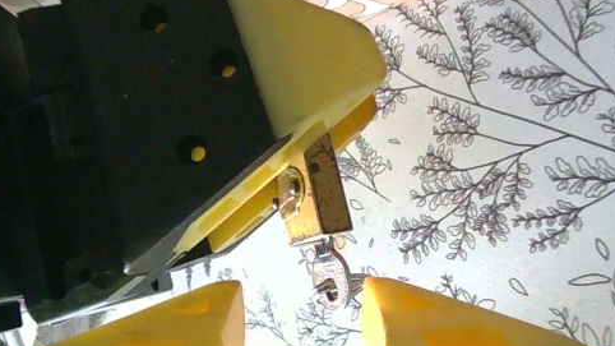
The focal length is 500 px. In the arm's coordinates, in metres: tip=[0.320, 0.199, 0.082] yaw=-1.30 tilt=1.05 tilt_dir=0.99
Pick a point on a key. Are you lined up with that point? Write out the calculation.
Key: at (328, 271)
Spot straight below the gripper: (490, 285)
Offset right in the image ≈ -0.063 m
Offset up in the image ≈ 0.003 m
Image right, in the arm's axes = (cos(yaw), sin(yaw)) = (cos(-1.30), sin(-1.30)) = (0.267, -0.964)
Image up, in the arm's axes = (-sin(yaw), cos(yaw)) = (0.964, 0.267)
Move = offset right × image right + offset up × image up = -0.063 × (0.267, -0.964) + 0.003 × (0.964, 0.267) = (-0.014, 0.062) m
New position = tip + move = (0.320, 0.199) + (-0.014, 0.062) = (0.306, 0.261) m
Distance to move = √((-0.014)² + 0.062²) = 0.064 m
Lined up (within 0.02 m)? 0.064 ≥ 0.02, so no
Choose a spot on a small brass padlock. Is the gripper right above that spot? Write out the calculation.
Small brass padlock: at (317, 192)
Spot straight below the gripper: (490, 285)
Offset right in the image ≈ -0.008 m
Offset up in the image ≈ 0.022 m
Image right, in the arm's axes = (cos(yaw), sin(yaw)) = (cos(-1.30), sin(-1.30)) = (0.267, -0.964)
Image up, in the arm's axes = (-sin(yaw), cos(yaw)) = (0.964, 0.267)
Move = offset right × image right + offset up × image up = -0.008 × (0.267, -0.964) + 0.022 × (0.964, 0.267) = (0.019, 0.014) m
New position = tip + move = (0.320, 0.199) + (0.019, 0.014) = (0.339, 0.213) m
Distance to move = √(0.019² + 0.014²) = 0.024 m
Lined up (within 0.02 m)? 0.024 ≥ 0.02, so no
